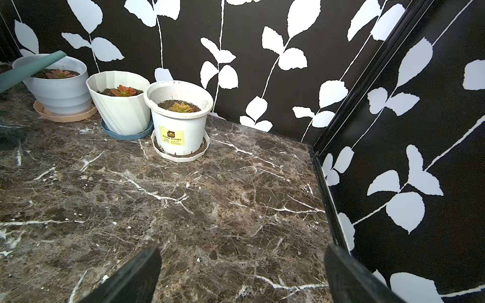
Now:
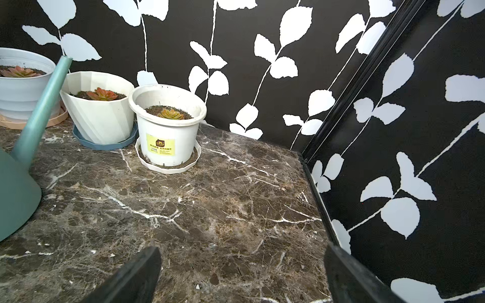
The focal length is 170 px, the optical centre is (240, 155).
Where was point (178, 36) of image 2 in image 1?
[190, 33]
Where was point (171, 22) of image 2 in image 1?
[183, 21]
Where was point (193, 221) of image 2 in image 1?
[198, 204]
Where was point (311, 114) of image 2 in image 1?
[322, 105]
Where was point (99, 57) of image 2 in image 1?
[122, 57]
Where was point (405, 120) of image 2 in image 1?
[418, 111]
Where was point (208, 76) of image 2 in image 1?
[218, 70]
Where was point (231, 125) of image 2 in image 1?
[241, 117]
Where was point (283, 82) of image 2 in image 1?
[292, 73]
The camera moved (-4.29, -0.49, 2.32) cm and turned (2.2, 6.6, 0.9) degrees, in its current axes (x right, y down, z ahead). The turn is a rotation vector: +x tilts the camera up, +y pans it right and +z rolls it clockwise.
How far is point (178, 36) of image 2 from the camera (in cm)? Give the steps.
In image 1: (190, 33)
Lens distortion: small, but non-square pixels can throw off triangulation
Depth ≈ 50.7 cm
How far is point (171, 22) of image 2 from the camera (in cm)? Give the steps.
In image 1: (183, 21)
Lens distortion: small, but non-square pixels can throw off triangulation
Depth ≈ 48.8 cm
